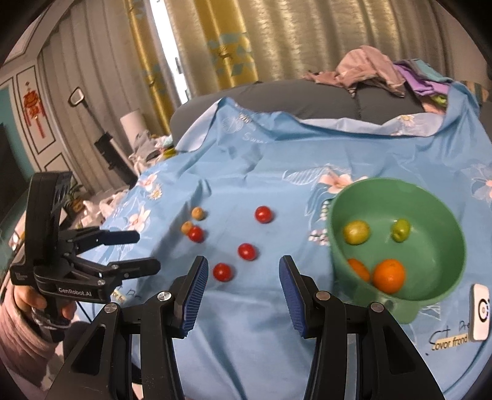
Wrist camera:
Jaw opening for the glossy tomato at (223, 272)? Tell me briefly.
Around 2.9 cm across.

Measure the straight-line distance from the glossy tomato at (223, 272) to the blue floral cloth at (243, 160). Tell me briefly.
Around 31.3 cm.

